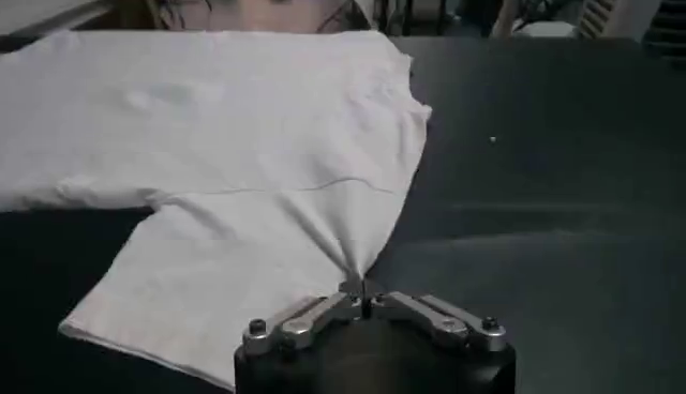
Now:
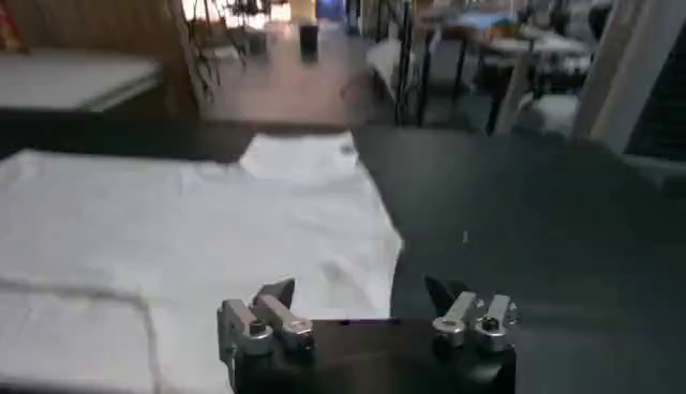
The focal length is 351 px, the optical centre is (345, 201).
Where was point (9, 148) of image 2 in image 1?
out of view
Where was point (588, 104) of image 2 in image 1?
[593, 16]
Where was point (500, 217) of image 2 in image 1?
[523, 115]
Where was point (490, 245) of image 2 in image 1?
[517, 141]
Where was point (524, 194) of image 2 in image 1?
[546, 92]
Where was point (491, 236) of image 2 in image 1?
[516, 132]
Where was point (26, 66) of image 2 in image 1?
out of view
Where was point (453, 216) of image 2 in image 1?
[473, 115]
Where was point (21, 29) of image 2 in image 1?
out of view
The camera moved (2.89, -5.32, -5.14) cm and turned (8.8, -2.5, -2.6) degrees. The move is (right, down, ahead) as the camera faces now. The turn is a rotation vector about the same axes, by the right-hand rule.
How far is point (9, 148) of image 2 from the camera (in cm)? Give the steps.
Same point in image 1: out of view, so can't triangulate
Estimated depth ≈ 64.5 cm
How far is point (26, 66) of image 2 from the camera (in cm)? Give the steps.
Same point in image 1: out of view, so can't triangulate
Estimated depth ≈ 120.0 cm
